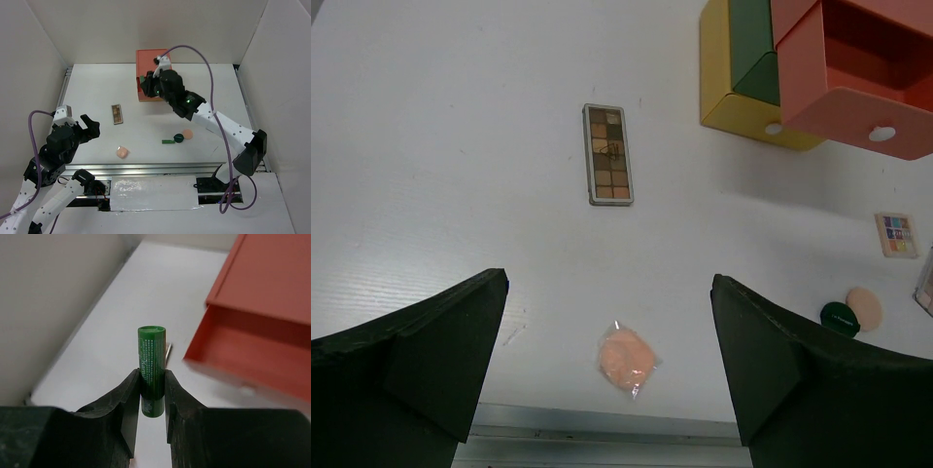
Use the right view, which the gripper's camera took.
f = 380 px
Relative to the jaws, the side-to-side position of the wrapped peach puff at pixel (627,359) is 1.2 centimetres to the right.
